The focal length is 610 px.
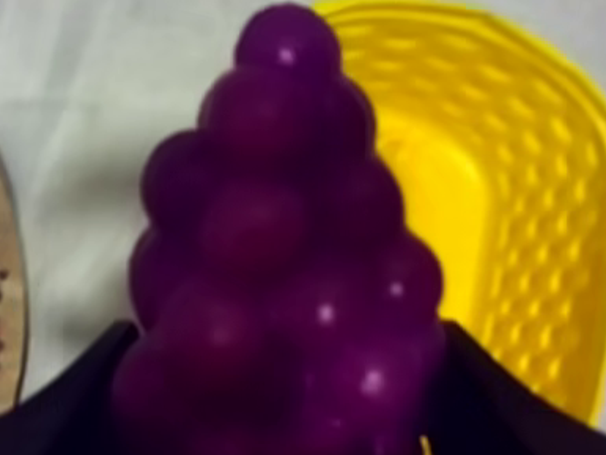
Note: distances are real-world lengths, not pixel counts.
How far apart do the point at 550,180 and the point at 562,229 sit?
0.090 ft

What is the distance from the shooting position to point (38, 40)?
32.1 cm

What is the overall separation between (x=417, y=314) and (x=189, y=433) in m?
0.042

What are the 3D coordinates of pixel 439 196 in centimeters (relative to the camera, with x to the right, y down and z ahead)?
(7.5, -1.7, 33.3)

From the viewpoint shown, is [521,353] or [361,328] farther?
[521,353]

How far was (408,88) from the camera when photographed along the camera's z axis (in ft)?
1.010

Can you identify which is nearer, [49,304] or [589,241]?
[589,241]

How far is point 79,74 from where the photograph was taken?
0.321 meters

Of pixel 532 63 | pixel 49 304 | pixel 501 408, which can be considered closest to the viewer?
pixel 501 408

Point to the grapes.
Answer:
(287, 224)

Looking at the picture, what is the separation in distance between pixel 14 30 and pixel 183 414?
1.024 ft

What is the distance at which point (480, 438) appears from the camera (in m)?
0.090

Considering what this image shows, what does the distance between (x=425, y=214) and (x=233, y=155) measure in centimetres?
24.6

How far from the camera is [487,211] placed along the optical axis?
0.333 m

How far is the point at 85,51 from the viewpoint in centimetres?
32.3

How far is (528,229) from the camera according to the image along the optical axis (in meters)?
0.307

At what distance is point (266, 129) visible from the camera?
9.5 cm

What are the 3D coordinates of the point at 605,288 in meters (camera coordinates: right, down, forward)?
(0.135, 0.028, 0.250)
